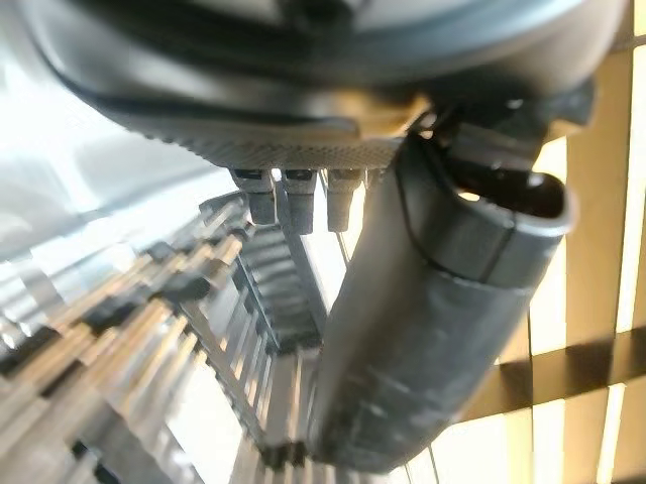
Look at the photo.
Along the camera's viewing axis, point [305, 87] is 48 mm out.
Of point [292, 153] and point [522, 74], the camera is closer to point [522, 74].
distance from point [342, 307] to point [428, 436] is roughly 32 mm
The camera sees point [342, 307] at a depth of 67 mm.
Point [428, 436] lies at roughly 65 mm from the camera.
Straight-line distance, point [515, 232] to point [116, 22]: 61 mm.
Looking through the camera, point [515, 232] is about 42 mm away.
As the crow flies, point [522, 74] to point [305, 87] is 34 mm.
